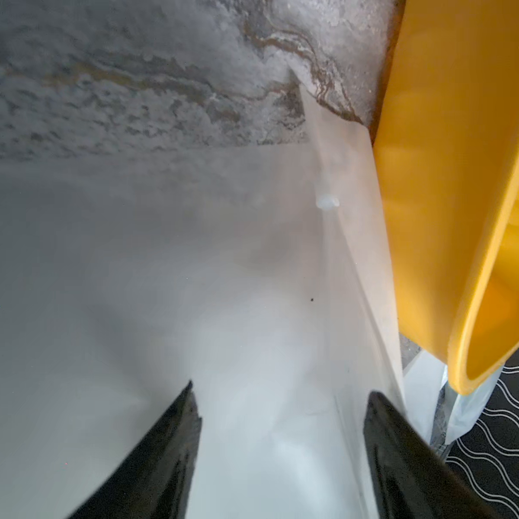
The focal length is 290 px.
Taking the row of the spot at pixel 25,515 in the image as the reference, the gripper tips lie above it.
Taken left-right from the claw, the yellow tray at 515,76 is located 7.3 cm to the right.
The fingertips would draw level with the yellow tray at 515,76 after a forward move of 4.1 cm.
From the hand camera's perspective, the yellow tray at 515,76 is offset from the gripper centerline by 9.1 cm up.
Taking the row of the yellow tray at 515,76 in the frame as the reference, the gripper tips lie below it.
